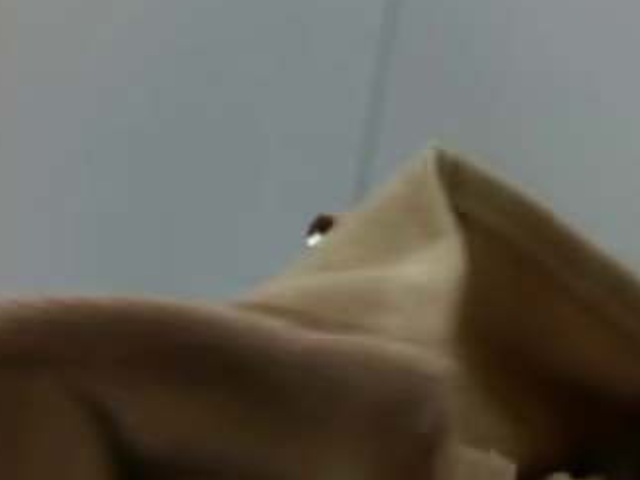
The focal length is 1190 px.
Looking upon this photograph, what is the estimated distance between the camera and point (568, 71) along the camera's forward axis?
0.604 meters

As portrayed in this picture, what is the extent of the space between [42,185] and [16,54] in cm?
11.4

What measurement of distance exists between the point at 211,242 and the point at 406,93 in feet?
0.520

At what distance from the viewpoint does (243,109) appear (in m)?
0.745

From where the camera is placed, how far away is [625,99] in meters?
0.580

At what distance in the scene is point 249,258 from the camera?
0.717m

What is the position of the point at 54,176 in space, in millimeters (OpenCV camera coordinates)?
(-181, -45, 843)

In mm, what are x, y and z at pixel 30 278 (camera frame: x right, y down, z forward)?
(-194, 25, 836)

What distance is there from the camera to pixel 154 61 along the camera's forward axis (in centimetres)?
80.4

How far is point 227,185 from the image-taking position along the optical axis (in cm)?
74.0

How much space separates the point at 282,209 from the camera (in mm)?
708

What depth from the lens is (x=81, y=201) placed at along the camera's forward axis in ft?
2.691

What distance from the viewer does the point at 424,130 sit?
25.80 inches

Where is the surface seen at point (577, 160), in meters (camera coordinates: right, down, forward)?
(0.130, -0.040, 0.590)
